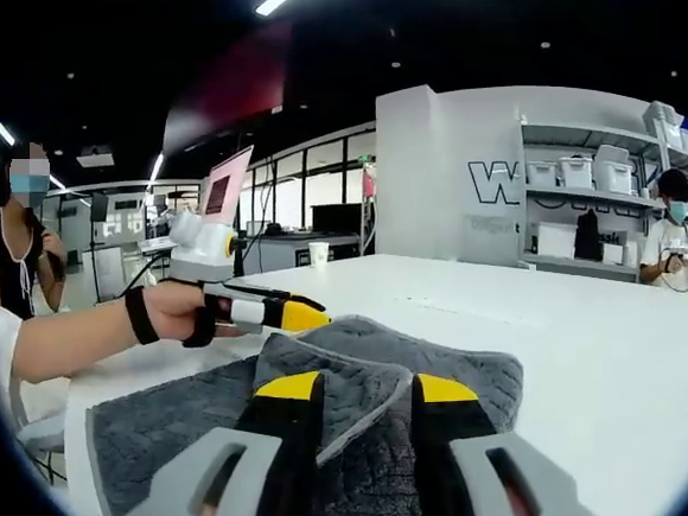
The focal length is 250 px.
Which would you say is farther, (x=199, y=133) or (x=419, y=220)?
(x=419, y=220)

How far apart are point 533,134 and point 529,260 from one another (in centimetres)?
115.0

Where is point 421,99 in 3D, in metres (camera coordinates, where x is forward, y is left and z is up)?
(2.338, -0.852, 1.826)

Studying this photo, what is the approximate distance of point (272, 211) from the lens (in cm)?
538.2

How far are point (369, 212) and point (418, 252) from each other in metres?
0.716

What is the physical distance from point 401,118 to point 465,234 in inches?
66.07

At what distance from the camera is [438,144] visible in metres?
2.394

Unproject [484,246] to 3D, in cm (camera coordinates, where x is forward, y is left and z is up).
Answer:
(167.2, -105.4, 9.4)

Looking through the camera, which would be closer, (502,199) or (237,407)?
(237,407)

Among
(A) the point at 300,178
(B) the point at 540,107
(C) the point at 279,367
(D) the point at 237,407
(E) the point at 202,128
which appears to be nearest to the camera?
(D) the point at 237,407

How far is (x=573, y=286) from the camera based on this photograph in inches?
20.00

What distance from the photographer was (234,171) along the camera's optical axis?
0.650 m

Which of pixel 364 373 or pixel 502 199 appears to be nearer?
pixel 364 373

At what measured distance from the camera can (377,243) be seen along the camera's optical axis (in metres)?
2.929

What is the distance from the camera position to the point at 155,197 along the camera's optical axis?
4894mm

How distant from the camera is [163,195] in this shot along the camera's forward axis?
4.998 m

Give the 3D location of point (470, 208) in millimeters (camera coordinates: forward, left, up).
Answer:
(2397, -1342, 541)

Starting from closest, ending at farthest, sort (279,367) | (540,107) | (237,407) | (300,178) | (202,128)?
(237,407) < (279,367) < (202,128) < (540,107) < (300,178)

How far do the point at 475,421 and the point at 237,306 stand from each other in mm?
202

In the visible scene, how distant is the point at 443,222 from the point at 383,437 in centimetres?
267.3

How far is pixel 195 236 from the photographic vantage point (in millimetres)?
225

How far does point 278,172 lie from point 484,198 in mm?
4325

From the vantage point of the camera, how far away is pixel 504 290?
1.724 ft
